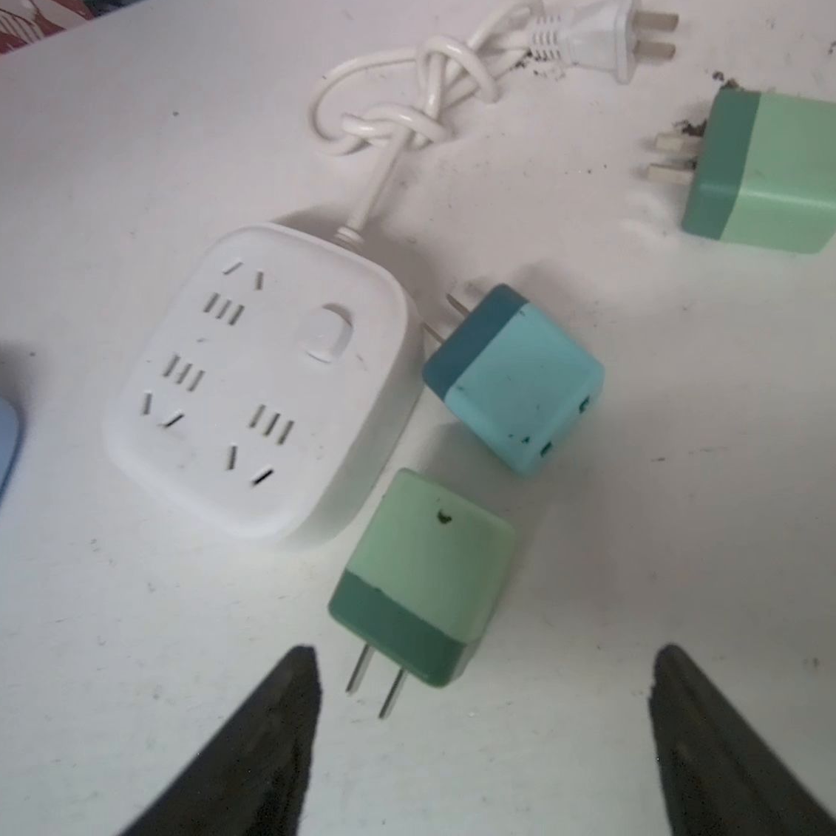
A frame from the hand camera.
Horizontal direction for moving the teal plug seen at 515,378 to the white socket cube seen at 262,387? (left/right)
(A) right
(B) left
(B)
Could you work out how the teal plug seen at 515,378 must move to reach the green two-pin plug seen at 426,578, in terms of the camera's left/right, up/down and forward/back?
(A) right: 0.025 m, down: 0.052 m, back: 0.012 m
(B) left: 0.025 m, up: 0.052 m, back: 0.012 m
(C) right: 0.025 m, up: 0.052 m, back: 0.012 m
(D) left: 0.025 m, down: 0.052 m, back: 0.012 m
(D)
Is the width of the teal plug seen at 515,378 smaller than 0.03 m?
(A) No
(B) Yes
(A)
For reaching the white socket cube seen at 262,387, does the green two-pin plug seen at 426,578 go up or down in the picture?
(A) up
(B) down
(A)
